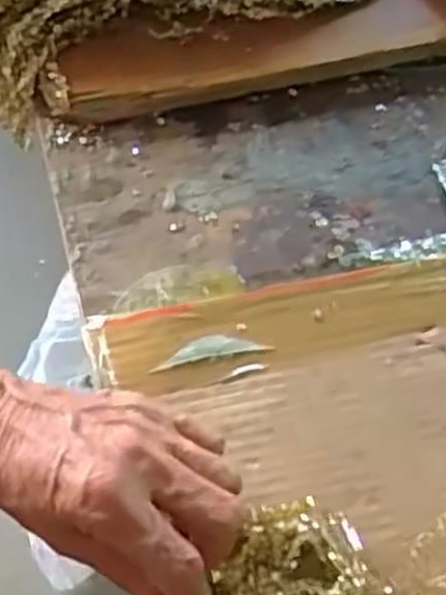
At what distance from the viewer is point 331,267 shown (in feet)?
1.48

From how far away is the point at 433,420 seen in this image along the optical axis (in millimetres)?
404

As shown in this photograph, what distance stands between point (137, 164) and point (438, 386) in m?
0.21

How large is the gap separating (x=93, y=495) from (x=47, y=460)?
0.084ft

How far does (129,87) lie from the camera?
19.11 inches

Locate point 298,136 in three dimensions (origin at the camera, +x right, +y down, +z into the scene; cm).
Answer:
(4.3, -9.3, 49.7)

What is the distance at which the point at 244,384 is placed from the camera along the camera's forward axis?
1.328 feet

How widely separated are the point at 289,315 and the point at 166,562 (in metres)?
0.17

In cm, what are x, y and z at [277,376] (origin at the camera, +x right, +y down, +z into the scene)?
(2.6, 4.0, 40.8)

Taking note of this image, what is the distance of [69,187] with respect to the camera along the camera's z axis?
46.3cm

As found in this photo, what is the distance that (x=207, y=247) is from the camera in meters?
0.45

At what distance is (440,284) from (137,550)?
0.751ft

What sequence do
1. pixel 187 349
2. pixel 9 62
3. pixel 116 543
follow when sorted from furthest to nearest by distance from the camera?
pixel 9 62 → pixel 187 349 → pixel 116 543

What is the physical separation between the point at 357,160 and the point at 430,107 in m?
0.07

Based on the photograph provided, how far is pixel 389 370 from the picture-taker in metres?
0.42

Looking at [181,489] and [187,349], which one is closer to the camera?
[181,489]

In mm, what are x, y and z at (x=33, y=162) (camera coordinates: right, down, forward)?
(-266, -188, 1141)

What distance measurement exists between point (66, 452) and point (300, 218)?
0.712 feet

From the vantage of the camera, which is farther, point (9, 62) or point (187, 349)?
point (9, 62)

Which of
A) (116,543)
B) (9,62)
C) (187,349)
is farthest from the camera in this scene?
(9,62)

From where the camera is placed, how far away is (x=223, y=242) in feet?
1.49

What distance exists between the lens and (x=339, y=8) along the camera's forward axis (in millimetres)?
530

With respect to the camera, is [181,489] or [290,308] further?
[290,308]
